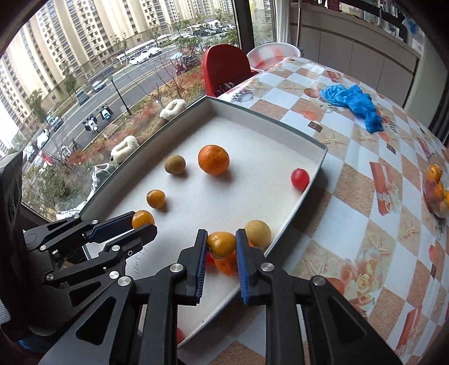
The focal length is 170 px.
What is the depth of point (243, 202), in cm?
19.2
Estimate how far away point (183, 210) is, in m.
0.196
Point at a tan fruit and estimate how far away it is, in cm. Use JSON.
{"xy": [258, 231], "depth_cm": 15.0}
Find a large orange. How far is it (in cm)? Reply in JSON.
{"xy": [212, 156], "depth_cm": 18.8}
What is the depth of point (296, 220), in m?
0.175
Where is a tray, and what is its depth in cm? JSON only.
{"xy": [264, 148], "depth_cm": 22.7}
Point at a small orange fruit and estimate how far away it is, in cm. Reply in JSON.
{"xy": [142, 217], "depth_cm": 14.8}
